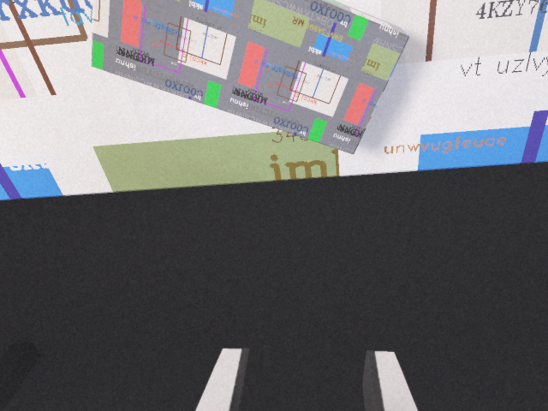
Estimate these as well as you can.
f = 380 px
**Question:** Relative to the hand, does the box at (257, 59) fall on the left or right?
**Answer:** Left, judging by the image.

**Question:** hmm, the surface at (516, 103)... left of my hand or right?
**Answer:** Right.

**Question:** Which way, and how far, should the hand shift sideways to be centered on the surface at (412, 157), in centimeters? Roughly is fine.
**Answer:** About 6 cm right.

**Question:** Are you pointing at the surface at (452, 116) closely enough that the miss is under 5 cm?
**Answer:** No.

**Question:** How far ahead of your fingertips is the box, counting only the way the gripper faces, in centimeters? Roughly is fine.
**Answer:** Roughly 11 cm ahead of the tips.

